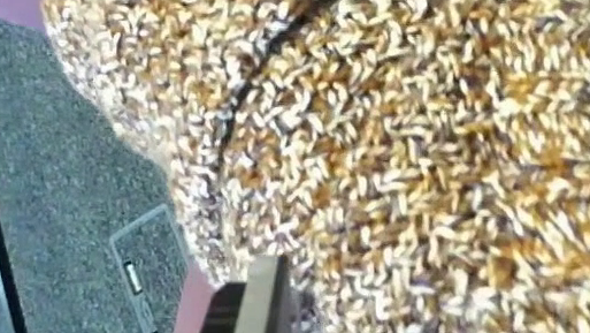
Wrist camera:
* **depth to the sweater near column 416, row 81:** 0.6 feet
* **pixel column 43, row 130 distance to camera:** 5.9 feet
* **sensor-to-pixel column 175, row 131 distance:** 0.8 feet
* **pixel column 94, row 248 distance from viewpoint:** 5.7 feet
